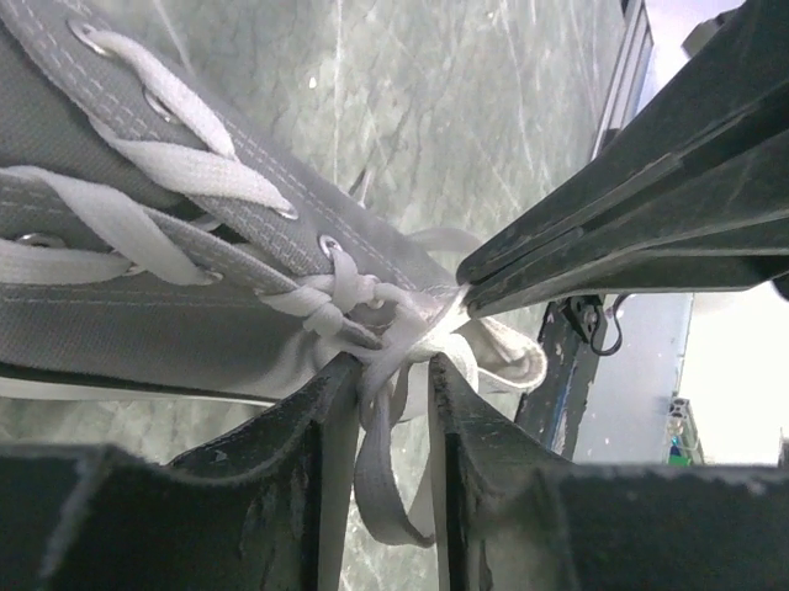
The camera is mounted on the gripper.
1. what sideways move puts the gripper in line with the grey canvas sneaker?
Options: 5.1 centimeters right | 5.1 centimeters left
5.1 centimeters left
